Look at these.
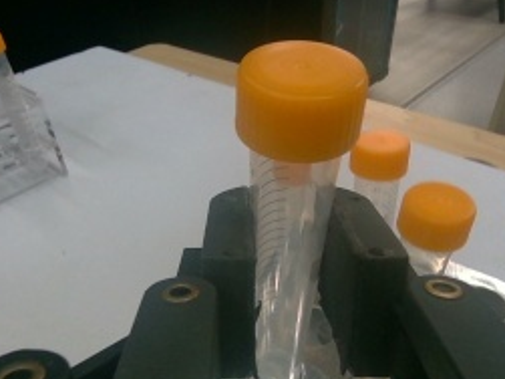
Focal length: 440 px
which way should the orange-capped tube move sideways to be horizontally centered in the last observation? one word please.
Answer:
Left.
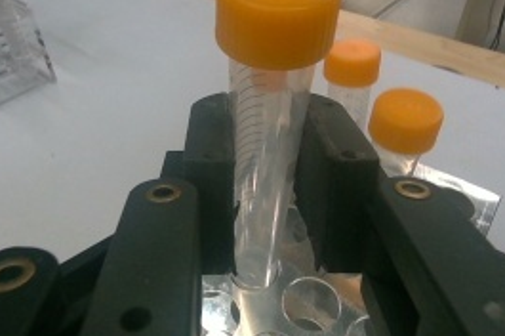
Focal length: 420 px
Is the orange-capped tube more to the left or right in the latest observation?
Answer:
Right.
